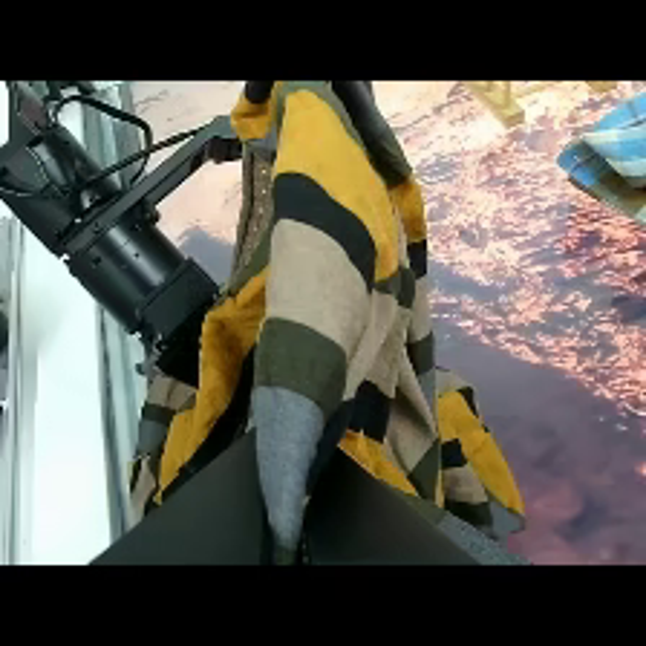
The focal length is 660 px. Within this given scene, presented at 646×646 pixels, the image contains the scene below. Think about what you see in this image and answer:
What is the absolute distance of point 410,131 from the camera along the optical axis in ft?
2.42

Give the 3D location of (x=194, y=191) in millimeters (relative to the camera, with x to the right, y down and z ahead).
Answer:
(-99, -193, 764)

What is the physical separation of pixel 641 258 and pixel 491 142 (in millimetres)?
219

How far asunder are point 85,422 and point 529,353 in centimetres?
37.2

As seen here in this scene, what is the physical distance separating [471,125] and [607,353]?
0.34 m

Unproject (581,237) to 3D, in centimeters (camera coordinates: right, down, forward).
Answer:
(25.9, -10.4, 57.0)

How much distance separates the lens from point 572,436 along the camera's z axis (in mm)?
453

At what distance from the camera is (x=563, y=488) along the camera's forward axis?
43.1 cm

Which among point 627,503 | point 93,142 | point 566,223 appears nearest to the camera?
point 627,503

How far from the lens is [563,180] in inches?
24.50

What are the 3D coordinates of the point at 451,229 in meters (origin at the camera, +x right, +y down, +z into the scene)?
(0.160, -0.121, 0.617)

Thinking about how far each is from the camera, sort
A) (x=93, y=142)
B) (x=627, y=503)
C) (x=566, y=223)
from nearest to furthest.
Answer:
(x=627, y=503)
(x=566, y=223)
(x=93, y=142)

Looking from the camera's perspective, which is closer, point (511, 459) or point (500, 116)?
point (511, 459)

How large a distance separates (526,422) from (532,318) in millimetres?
99

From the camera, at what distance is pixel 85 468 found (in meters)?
0.54

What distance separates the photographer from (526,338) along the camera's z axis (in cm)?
51.6

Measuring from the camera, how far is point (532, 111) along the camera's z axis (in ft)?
2.31

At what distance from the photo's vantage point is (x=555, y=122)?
2.231ft

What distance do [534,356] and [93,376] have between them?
15.03 inches

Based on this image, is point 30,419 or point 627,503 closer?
point 627,503

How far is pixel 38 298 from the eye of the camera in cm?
70.7

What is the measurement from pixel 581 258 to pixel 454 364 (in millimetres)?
151
